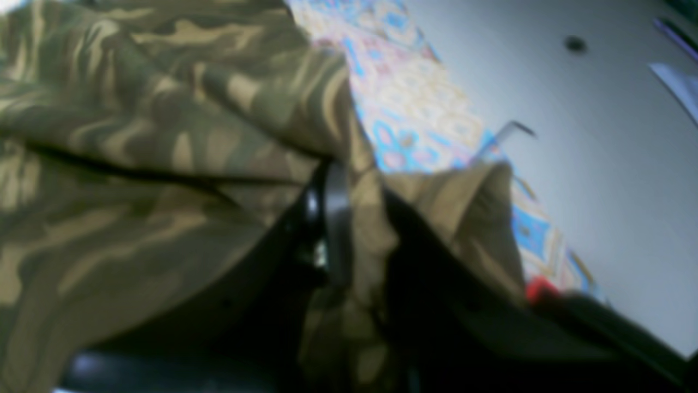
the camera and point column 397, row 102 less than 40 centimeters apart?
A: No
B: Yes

B: Yes

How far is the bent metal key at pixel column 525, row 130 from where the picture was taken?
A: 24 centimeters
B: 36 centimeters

A: 24 centimeters

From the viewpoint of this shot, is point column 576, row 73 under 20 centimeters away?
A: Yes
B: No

B: No

